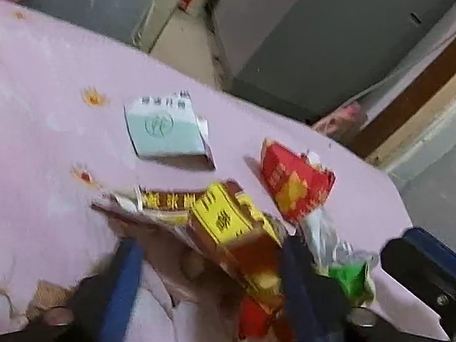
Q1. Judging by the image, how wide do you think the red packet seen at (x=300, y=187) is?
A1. A grasp on the red packet seen at (x=300, y=187) requires a jaw opening of about 0.041 m.

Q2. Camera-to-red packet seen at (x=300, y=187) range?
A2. The distance from the camera to the red packet seen at (x=300, y=187) is 0.205 m.

